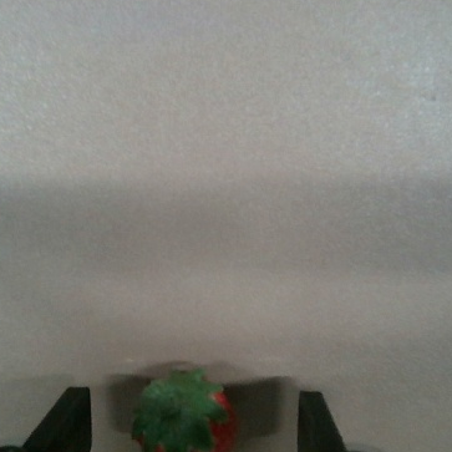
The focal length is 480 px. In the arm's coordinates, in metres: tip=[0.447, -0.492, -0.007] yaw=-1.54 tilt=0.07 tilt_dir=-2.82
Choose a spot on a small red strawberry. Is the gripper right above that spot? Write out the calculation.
Small red strawberry: pixel (186, 420)
Going straight down, the gripper lands at: (194, 428)
Offset right in the picture: about -0.001 m
Offset up in the picture: about 0.014 m
Picture right, in the arm's axes = (cos(yaw), sin(yaw)) = (cos(-1.54), sin(-1.54)) = (0.031, -1.000)
Picture up, in the arm's axes = (-sin(yaw), cos(yaw)) = (1.000, 0.031)
Move = offset right * picture right + offset up * picture up = -0.001 * (0.031, -1.000) + 0.014 * (1.000, 0.031) = (0.014, 0.001) m
Target = tip + move = (0.447, -0.492) + (0.014, 0.001) = (0.461, -0.491) m
Distance to move = sqrt(0.014^2 + 0.001^2) = 0.014 m
Lined up (within 0.02 m)? 0.014 < 0.02, so yes
